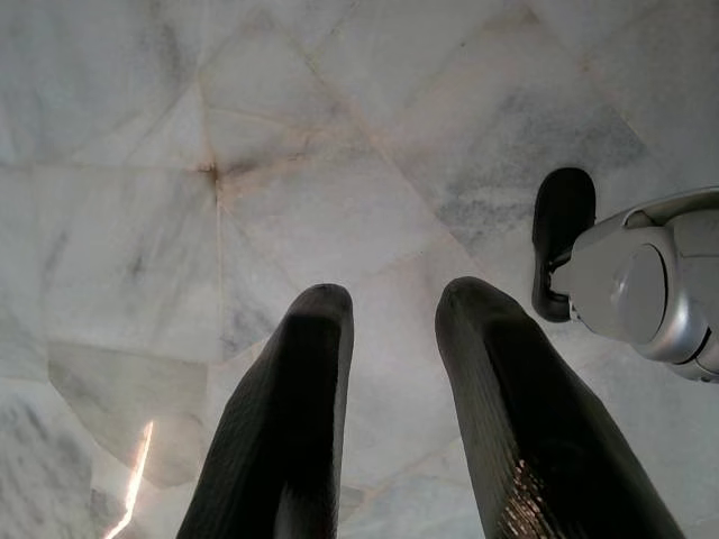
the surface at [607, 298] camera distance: 331 millimeters
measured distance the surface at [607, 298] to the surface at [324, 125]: 454 millimeters
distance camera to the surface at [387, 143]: 637 millimeters
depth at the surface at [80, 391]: 847 millimeters
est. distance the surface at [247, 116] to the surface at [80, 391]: 601 millimeters
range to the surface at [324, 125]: 650 millimeters
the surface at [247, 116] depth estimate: 673 millimeters
